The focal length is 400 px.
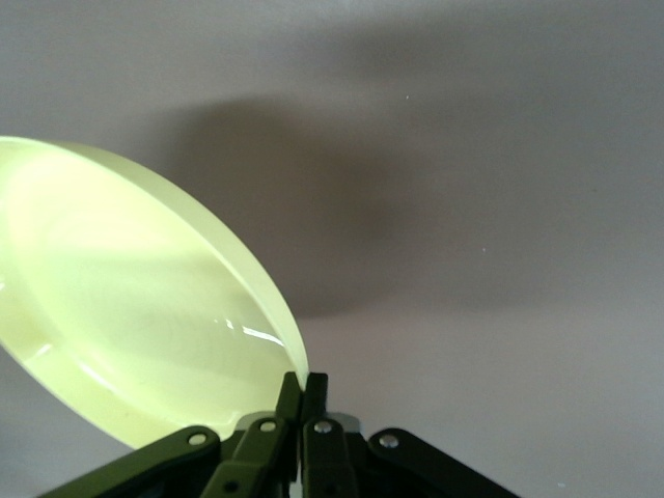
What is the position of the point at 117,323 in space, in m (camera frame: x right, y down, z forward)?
(-0.103, 0.034, 0.189)

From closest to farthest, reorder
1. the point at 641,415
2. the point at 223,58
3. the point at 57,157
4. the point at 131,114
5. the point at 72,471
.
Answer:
1. the point at 57,157
2. the point at 223,58
3. the point at 131,114
4. the point at 641,415
5. the point at 72,471

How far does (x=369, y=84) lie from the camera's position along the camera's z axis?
0.26 meters

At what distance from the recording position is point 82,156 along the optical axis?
0.12 m

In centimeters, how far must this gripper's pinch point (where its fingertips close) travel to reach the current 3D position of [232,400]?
4.8

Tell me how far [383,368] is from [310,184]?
7.87 inches

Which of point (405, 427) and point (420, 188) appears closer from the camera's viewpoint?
point (420, 188)

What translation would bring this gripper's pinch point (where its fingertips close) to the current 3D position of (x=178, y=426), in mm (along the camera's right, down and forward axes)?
(-69, 31, 42)

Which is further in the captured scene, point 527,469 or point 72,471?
point 72,471

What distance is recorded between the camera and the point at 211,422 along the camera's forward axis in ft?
0.66

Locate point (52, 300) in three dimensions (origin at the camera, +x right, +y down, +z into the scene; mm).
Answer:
(-135, 24, 190)

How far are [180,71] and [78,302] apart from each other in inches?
6.50

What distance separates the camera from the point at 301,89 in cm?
26.7

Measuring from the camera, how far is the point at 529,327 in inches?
13.83

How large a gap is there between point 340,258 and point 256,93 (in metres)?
0.14

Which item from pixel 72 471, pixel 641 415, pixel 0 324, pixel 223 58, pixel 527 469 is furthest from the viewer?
pixel 72 471

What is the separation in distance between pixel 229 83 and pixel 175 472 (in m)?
0.24

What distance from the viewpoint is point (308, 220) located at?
0.32 m

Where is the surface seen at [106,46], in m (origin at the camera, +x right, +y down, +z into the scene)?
(-0.150, -0.135, 0.262)

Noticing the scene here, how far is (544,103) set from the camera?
0.26 metres

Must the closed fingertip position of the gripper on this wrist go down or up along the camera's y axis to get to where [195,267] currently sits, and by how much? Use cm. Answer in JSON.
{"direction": "up", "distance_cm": 5.3}

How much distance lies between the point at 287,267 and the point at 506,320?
7.69 inches

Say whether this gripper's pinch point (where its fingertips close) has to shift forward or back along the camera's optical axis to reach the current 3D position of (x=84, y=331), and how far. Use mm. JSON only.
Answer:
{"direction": "forward", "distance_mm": 33}

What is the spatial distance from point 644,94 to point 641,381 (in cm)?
26.6

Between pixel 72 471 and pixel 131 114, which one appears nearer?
pixel 131 114

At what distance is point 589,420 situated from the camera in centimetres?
40.2

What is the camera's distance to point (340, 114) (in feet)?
0.89
